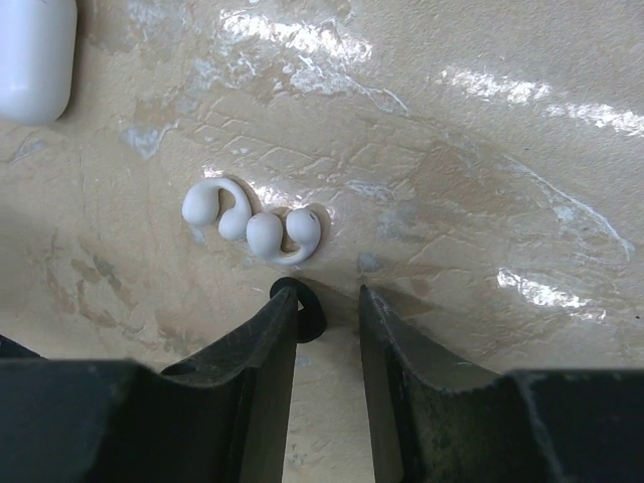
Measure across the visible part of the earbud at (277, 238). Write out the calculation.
True span ≈ 2.7 cm
Opposite edges: (248, 242), (320, 234)
Span in pixels = √((320 − 248)² + (242 − 234)²) = 72 px
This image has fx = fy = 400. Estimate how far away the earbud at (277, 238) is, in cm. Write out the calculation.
Distance from the camera = focal length × true span / span in pixels = 400 × 2.7 / 72 = 15.0 cm
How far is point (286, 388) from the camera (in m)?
0.114
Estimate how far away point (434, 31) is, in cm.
12.4
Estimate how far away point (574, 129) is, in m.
0.118
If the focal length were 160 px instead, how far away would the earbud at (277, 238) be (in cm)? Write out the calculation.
Distance from the camera = focal length × true span / span in pixels = 160 × 2.7 / 72 = 6.0 cm
